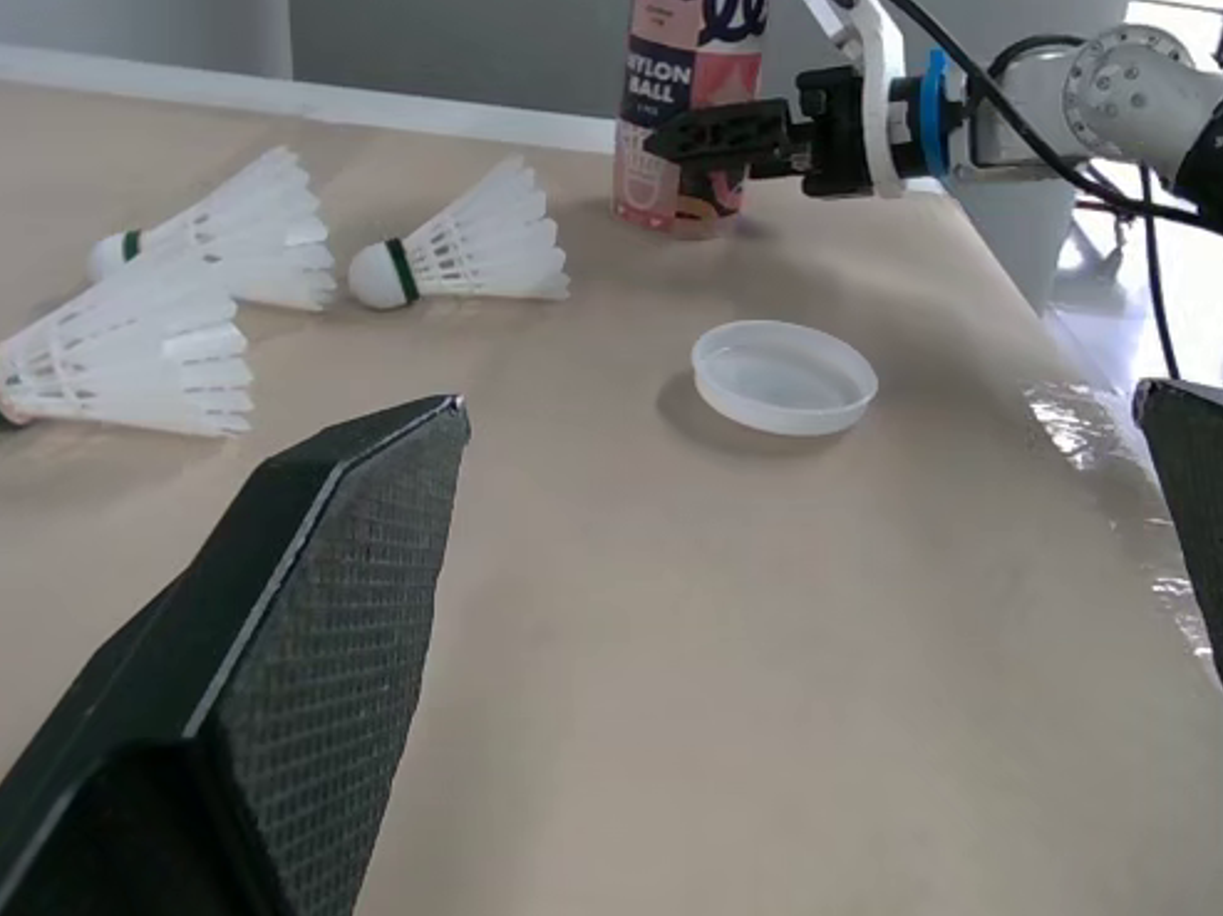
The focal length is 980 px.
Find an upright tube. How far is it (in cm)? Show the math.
Location: (703, 6)
Edges: (626, 66), (759, 84)
Size in the image = sqrt((759 - 626)^2 + (84 - 66)^2) = 134 px
Actual size: about 6.6 cm
Depth = focal length * actual size / size in the image = 980 * 6.6 / 134 = 48.3 cm
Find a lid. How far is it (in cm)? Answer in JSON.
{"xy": [785, 378], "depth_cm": 36.5}
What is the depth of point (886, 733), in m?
0.220
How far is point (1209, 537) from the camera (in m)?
0.089
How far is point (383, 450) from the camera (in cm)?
8.1
